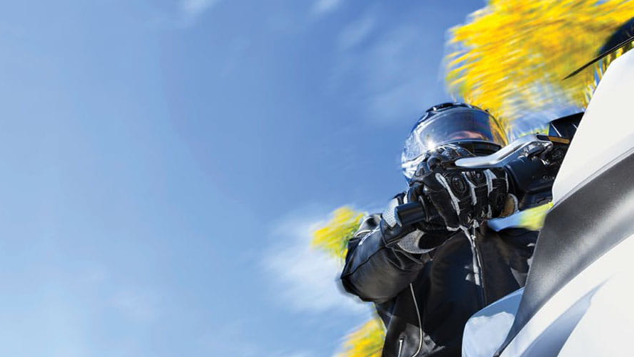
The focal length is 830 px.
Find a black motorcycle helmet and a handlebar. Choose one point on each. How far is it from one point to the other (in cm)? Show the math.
Black motorcycle helmet: pixel (452, 131), depth ~ 220.0 cm
Handlebar: pixel (519, 166), depth ~ 138.6 cm
Gap in the image plane ~ 13.6 cm
Depth gap = 220.0 - 138.6 = 81.4 cm
Straight-line distance = sqrt(gap in the image plane**2 + depth gap**2) = sqrt(13.6**2 + 81.4**2) = 82.5 cm
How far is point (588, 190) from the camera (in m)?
0.969
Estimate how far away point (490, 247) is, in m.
2.045
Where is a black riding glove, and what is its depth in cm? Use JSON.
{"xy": [460, 190], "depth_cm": 150.1}
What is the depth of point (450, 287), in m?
1.954
